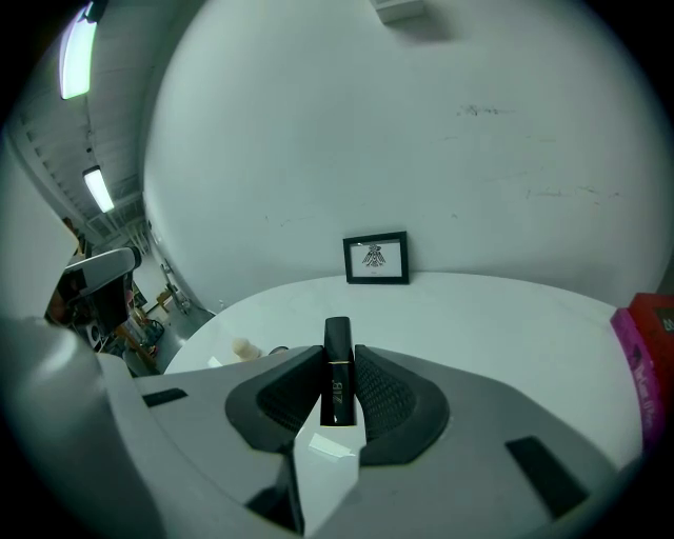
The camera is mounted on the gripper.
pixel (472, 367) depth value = 5.8in.
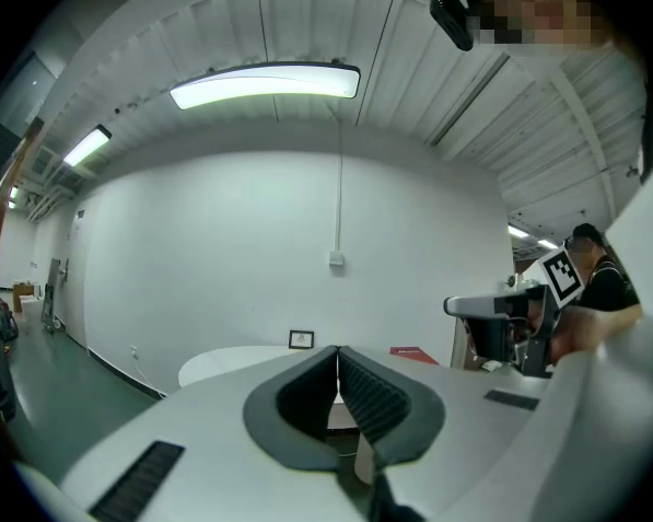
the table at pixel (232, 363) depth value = 25.5in.
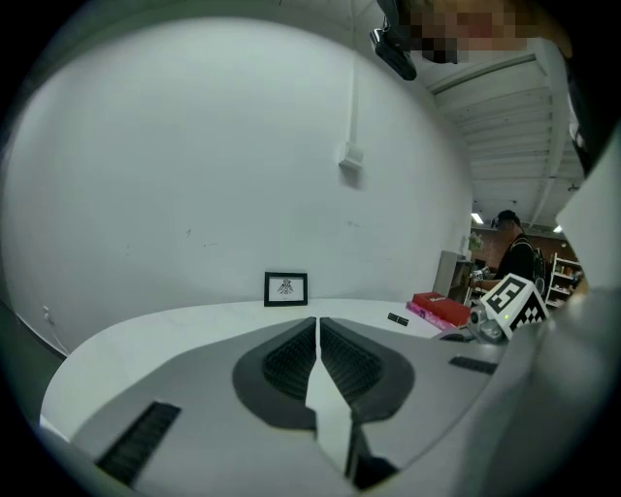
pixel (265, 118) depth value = 15.6in.
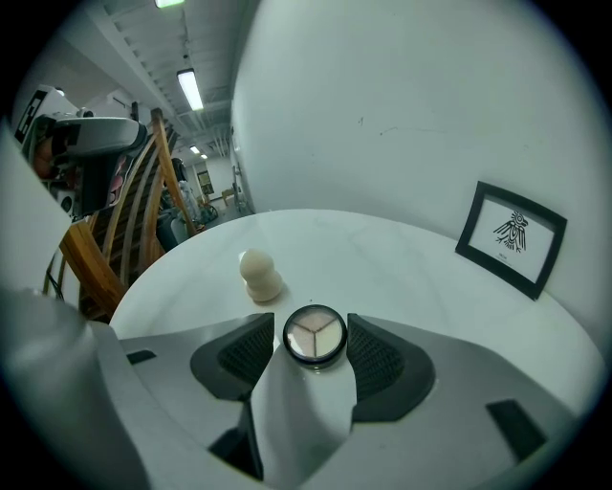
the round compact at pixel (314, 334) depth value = 3.8in.
